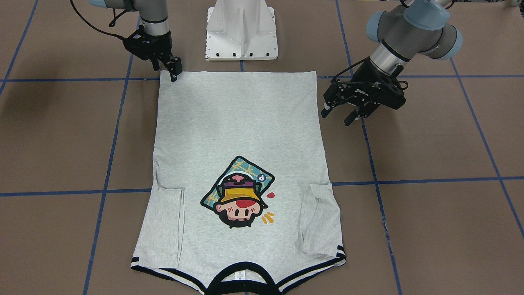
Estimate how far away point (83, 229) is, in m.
0.763
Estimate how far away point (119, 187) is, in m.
0.816
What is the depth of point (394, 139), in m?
0.925
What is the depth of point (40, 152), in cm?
85.0
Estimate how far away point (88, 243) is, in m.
0.752
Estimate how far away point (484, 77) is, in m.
1.061
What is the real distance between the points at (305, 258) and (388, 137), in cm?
47.3
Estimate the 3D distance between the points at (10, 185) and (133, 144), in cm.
34.6
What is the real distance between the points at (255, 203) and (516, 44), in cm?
122.7
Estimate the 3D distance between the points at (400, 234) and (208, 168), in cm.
58.1
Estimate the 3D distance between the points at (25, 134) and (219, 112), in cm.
59.7
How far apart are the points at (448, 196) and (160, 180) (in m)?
0.857
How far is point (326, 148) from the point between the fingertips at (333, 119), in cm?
16.5
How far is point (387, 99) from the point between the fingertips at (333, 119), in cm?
18.0
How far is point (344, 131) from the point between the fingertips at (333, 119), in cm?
19.0
